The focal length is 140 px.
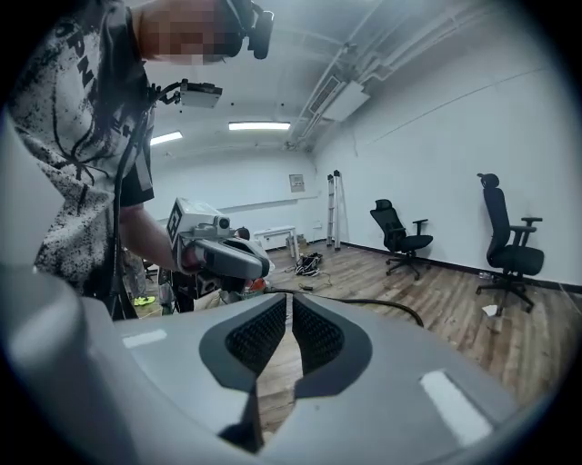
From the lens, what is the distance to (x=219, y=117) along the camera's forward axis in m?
2.144

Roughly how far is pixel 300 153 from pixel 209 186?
106.79 inches

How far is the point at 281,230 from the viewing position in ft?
8.186

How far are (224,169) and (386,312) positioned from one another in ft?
13.534

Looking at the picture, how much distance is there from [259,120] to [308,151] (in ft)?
6.158

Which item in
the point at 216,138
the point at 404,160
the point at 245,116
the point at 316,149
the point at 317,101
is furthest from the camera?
the point at 316,149

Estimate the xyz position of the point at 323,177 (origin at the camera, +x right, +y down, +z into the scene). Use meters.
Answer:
(0.933, -1.421, 3.661)

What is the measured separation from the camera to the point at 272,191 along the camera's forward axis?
3.660 meters

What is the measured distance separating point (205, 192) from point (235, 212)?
0.968 m

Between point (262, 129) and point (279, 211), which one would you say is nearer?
point (262, 129)

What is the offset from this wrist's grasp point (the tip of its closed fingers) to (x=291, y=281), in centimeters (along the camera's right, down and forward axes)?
(3.2, 72.2, 181.3)

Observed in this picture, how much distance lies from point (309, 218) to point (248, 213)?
1.735 meters

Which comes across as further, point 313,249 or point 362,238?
point 313,249

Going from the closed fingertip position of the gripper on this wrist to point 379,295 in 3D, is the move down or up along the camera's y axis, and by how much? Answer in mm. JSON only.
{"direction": "down", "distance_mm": 643}

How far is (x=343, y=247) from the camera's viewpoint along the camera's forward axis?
124.33 inches

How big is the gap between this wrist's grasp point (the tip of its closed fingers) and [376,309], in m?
1.391

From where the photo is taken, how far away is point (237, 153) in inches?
130.34

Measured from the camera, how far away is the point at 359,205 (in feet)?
8.646

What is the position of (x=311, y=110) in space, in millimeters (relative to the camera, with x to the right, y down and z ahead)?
(408, -2221, 2111)

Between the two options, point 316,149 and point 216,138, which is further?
point 316,149

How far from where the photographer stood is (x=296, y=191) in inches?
151.93

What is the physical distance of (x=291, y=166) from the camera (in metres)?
3.762

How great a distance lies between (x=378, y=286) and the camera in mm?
1359

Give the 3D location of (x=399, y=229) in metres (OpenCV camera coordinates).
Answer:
(1.428, 0.011, 1.520)

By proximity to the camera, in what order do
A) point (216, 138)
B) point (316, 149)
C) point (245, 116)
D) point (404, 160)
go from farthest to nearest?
point (316, 149) → point (216, 138) → point (245, 116) → point (404, 160)

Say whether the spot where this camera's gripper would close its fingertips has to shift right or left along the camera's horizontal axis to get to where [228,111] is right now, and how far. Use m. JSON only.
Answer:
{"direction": "left", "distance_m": 1.230}

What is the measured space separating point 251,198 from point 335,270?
268.1 cm
